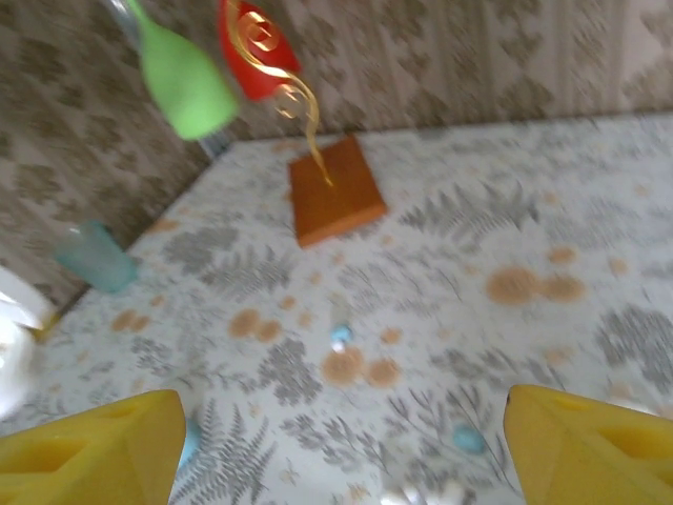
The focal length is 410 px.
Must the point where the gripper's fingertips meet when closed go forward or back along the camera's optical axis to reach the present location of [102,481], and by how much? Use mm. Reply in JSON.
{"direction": "back", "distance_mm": 30}

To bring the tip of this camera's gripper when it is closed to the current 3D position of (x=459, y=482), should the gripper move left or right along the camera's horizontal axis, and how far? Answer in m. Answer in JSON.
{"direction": "right", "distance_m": 0.082}

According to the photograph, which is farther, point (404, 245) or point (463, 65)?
point (463, 65)

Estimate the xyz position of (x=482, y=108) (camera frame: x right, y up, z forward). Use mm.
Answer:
(201, 202, 576)

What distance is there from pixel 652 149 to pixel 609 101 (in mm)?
97

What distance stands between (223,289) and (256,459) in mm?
239

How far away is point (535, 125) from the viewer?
53.0 cm

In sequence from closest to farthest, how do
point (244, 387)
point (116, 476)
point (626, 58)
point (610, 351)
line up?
1. point (116, 476)
2. point (610, 351)
3. point (244, 387)
4. point (626, 58)

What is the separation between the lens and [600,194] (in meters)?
0.413

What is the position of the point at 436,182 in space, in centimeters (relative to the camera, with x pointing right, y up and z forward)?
(12.4, 8.9, 52.5)

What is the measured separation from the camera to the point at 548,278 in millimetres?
369

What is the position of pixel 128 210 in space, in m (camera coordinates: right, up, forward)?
(-0.411, 0.080, 0.796)

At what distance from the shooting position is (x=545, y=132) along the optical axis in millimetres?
514

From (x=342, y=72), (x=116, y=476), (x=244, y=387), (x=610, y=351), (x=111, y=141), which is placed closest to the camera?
(x=116, y=476)

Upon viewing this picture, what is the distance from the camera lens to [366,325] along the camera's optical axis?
1.346 feet

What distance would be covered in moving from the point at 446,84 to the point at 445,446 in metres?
0.473

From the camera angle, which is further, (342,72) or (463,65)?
(342,72)

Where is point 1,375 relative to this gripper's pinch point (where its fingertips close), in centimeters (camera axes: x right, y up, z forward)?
(-12.4, -0.9, 5.4)

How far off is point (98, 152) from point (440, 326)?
689 millimetres

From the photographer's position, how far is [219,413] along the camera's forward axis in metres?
0.402

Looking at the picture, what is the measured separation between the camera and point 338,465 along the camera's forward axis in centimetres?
32.4

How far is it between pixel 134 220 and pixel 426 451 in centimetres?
71.8

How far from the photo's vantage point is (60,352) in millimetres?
578

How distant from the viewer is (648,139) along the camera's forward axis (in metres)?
0.441

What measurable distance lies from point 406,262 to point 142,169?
611 millimetres

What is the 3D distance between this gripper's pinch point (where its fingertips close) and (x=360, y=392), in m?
0.283

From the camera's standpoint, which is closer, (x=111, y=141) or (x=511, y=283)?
(x=511, y=283)
